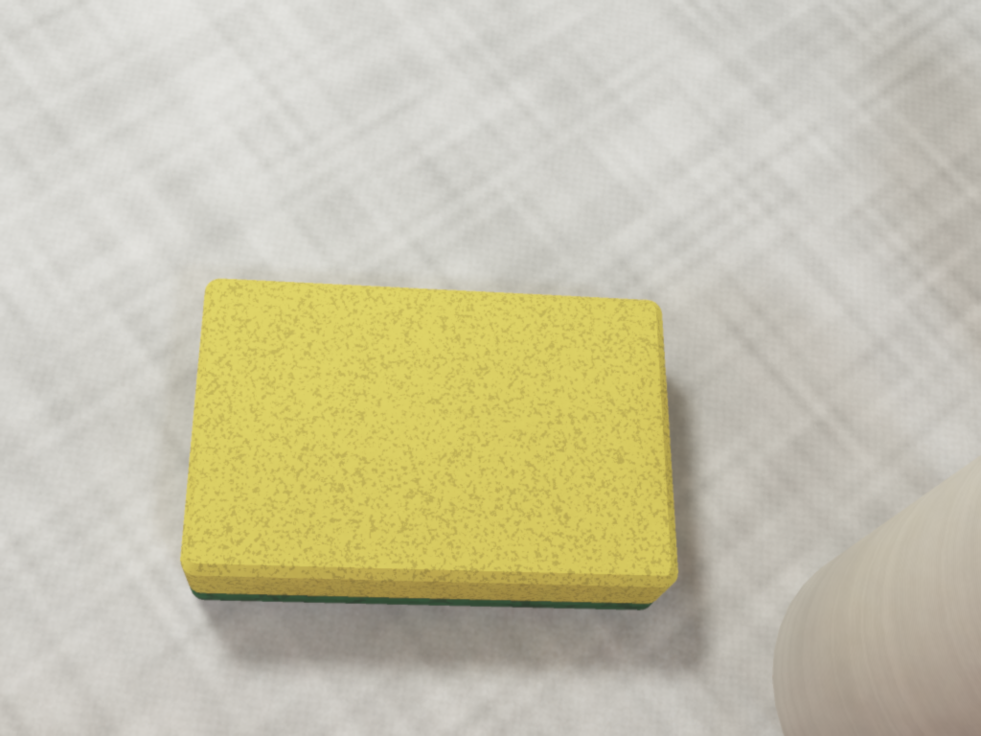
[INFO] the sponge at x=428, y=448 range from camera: 10.9 inches
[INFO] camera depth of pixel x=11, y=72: 13.0 inches
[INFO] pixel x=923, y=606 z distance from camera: 8.6 inches
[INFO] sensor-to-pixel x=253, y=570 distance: 10.4 inches
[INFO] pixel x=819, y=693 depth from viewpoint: 10.4 inches
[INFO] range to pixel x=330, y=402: 11.0 inches
